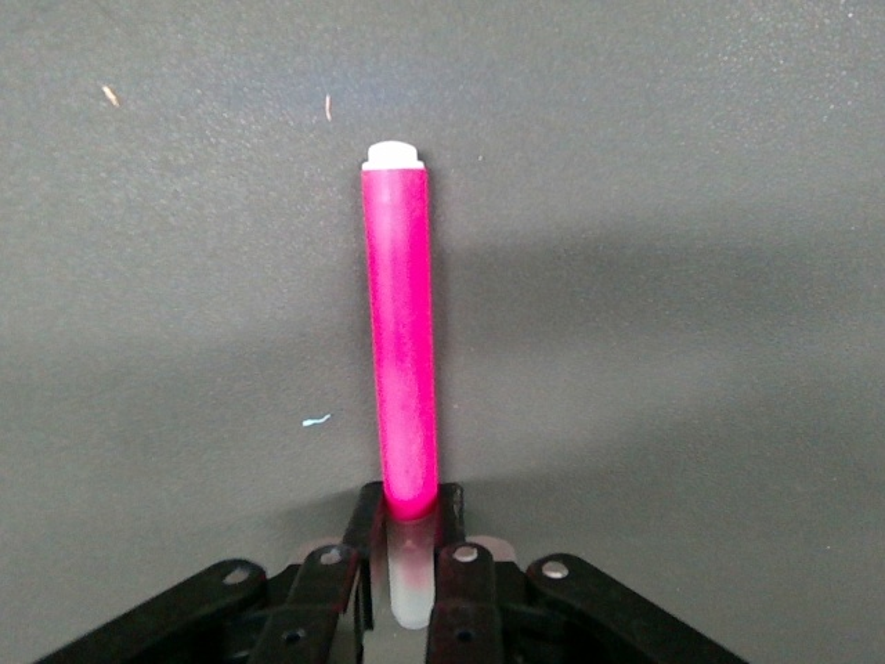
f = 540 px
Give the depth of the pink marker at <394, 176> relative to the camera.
11.8 cm from the camera.
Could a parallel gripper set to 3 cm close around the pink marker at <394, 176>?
yes
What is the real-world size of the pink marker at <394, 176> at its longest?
close to 9.5 cm
